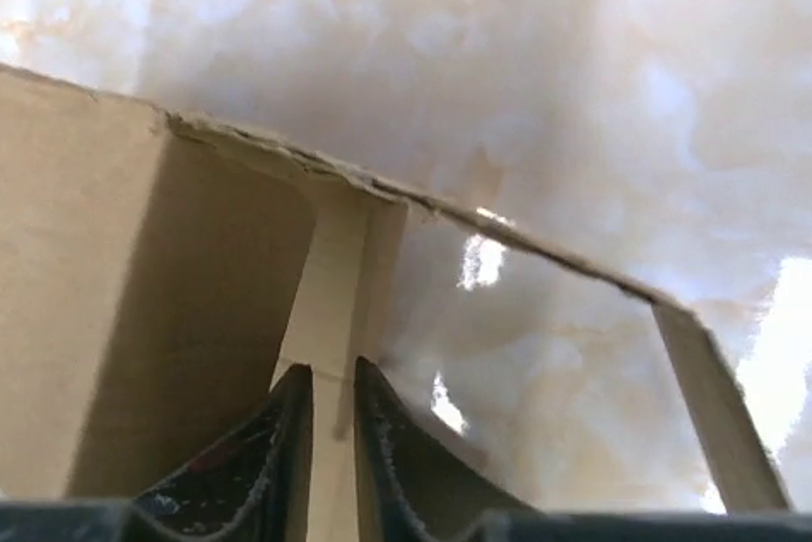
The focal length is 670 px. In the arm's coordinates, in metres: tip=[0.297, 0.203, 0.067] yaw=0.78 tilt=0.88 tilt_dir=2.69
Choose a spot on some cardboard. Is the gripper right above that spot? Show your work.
Cardboard: at (64, 279)
Going straight down, the gripper lands at: (403, 345)
Gap right in the image ~ -0.015 m
Gap up in the image ~ 0.023 m
Image right, in the arm's axes = (cos(yaw), sin(yaw)) = (cos(0.78), sin(0.78)) = (0.711, 0.703)
Image up, in the arm's axes = (-sin(yaw), cos(yaw)) = (-0.703, 0.711)
Move = gap right * image right + gap up * image up = -0.015 * (0.711, 0.703) + 0.023 * (-0.703, 0.711) = (-0.027, 0.006) m
Goal = tip + move = (0.297, 0.203) + (-0.027, 0.006) = (0.270, 0.209) m
Distance to move = sqrt((-0.027)**2 + 0.006**2) = 0.028 m
Lined up (within 0.02 m)? 0.028 >= 0.02, so no
